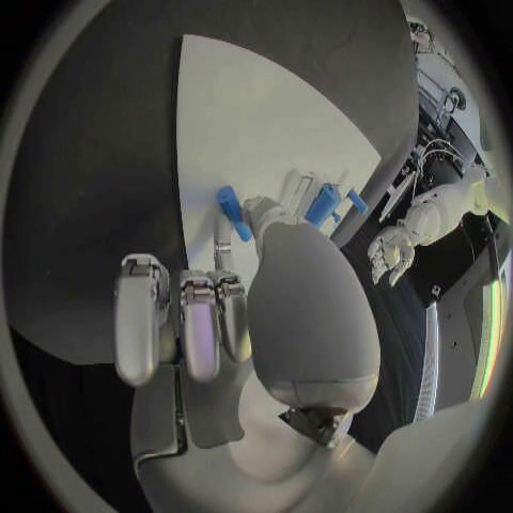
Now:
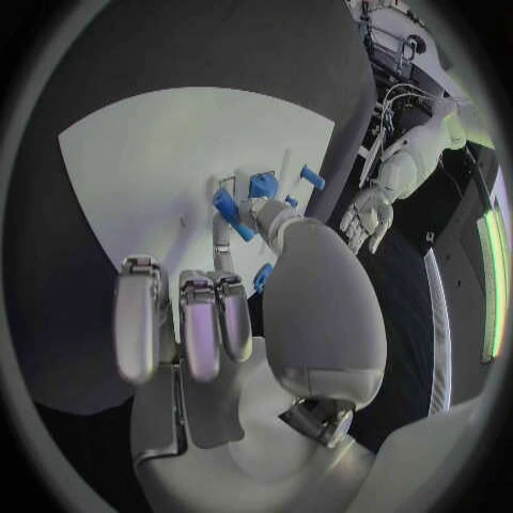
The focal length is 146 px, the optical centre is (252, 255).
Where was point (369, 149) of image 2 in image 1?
[396, 187]
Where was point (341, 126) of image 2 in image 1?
[384, 161]
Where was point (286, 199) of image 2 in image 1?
[333, 212]
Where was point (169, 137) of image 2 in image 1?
[279, 116]
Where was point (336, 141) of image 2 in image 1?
[377, 173]
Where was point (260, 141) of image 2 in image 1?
[333, 155]
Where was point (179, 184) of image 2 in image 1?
[270, 162]
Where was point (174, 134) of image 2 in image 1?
[284, 116]
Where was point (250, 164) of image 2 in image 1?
[321, 171]
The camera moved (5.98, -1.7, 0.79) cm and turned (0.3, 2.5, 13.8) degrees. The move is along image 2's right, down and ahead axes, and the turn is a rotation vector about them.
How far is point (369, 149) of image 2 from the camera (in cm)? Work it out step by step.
Same point in image 1: (396, 187)
Lens distortion: too large to triangulate
Depth by eye ≈ 102.1 cm
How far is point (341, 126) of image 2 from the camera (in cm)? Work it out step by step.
Same point in image 1: (384, 161)
Lens distortion: too large to triangulate
Depth by eye ≈ 26.4 cm
